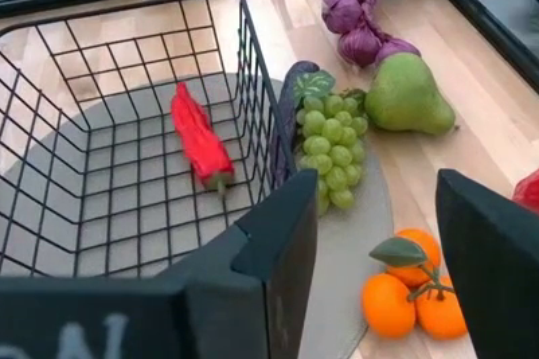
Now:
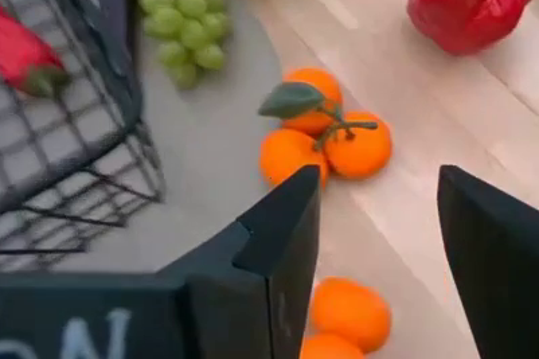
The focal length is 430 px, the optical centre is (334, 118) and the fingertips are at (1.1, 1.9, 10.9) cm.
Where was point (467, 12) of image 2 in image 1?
out of view
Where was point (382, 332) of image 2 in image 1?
out of view
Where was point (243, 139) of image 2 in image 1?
[350, 270]
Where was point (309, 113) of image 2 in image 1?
[411, 267]
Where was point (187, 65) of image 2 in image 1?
[324, 200]
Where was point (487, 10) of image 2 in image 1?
out of view
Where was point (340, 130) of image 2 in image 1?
[433, 290]
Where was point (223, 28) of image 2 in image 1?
[358, 179]
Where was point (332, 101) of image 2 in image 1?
[432, 263]
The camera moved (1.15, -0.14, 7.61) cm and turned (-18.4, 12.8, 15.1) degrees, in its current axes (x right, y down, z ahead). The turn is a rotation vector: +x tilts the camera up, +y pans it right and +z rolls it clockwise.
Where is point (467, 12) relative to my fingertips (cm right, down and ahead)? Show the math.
Match in image 1: out of view, so can't triangulate
Depth ≈ 27.0 cm
Right of the camera = (x - centre x) × depth / focal length = (467 - 334) × 27.0 / 430 = 8.4 cm
Down from the camera = (y - centre y) × depth / focal length = (12 - 118) × 27.0 / 430 = -6.7 cm
Offset = (right, down, depth) - fingertips = (8.4, -6.7, 27.0) - (1.1, 1.9, 10.9) = (7.3, -8.6, 16.1) cm
Is that point where the fingertips would close? no
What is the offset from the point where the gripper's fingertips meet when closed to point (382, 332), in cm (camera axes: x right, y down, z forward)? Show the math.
Match in image 1: out of view, so can't triangulate
Depth ≈ 22.0 cm
Right of the camera ≈ 2.5 cm
Down from the camera ≈ 11.1 cm
Offset = (right, down, depth) - fingertips = (2.5, 11.1, 22.0) - (1.1, 1.9, 10.9) = (1.4, 9.2, 11.1) cm
Is that point where the fingertips would close? no
